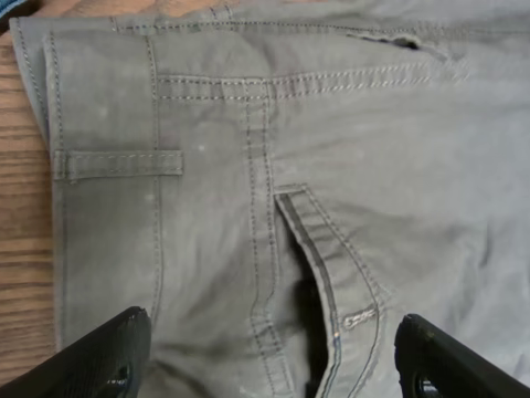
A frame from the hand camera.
Along the tool axis, the grey cloth located at (391, 175) sits beyond the tool tip by 14.6 cm.
To bring the tool in line with the grey cloth located at (391, 175), nudge it right.
